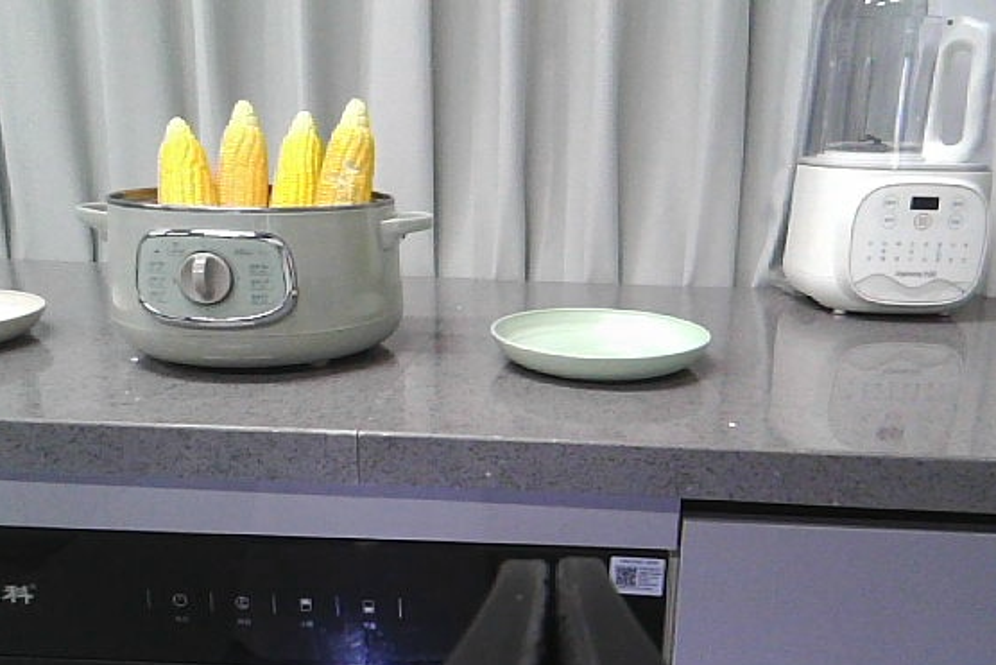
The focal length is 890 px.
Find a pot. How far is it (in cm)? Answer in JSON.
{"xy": [215, 287], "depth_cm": 66.0}
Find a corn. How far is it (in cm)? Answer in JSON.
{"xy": [183, 162], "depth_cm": 78.2}
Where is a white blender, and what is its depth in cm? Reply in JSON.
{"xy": [887, 223], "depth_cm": 97.2}
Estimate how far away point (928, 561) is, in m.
0.622
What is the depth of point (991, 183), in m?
1.070
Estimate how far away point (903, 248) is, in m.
0.981
